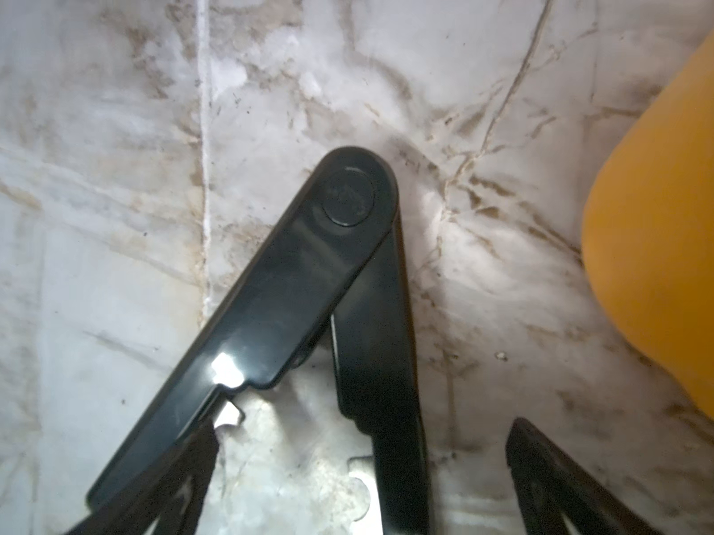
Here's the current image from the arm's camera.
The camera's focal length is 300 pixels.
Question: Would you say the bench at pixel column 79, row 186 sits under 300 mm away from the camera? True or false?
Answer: True.

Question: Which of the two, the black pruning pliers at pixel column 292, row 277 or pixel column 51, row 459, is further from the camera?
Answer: Pixel column 51, row 459.

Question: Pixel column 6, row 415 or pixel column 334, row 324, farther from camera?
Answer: Pixel column 6, row 415.

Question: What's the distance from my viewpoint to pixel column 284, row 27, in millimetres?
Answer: About 128 mm.

